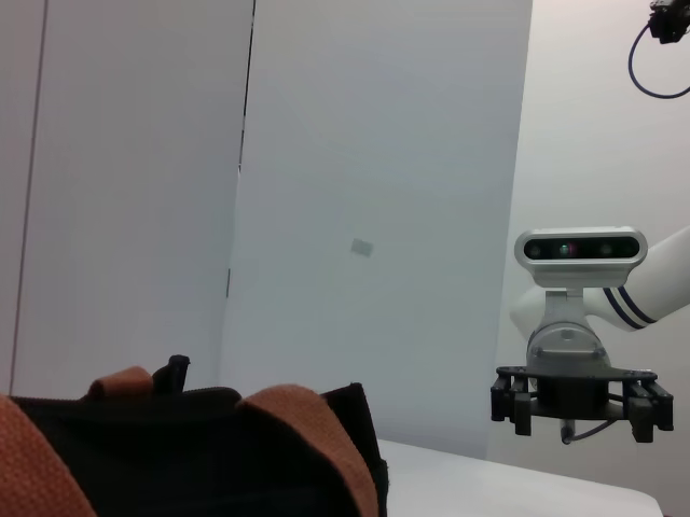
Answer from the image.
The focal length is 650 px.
[request] Guess how far the spot at pixel (193, 298) is from the lens. (in inches)
[reply] 35.5
[request] Guess how far the spot at pixel (284, 288) is from the lens. (in inches)
[reply] 38.5
[request] Guess how far the spot at pixel (151, 199) is from the lens. (in inches)
[reply] 30.5
[request] Guess how far the spot at pixel (43, 344) is from the lens. (in inches)
[reply] 25.1
[request] Guess how far the spot at pixel (277, 27) is from the lens. (in inches)
[reply] 38.5
[request] Guess how far the spot at pixel (604, 444) is from the lens. (in inches)
[reply] 68.9
[request] distance from camera to the spot at pixel (648, 465)? (in inches)
[reply] 67.9
[request] The spot at pixel (284, 288) from the spot at pixel (151, 199), distance? (in inches)
[reply] 10.7
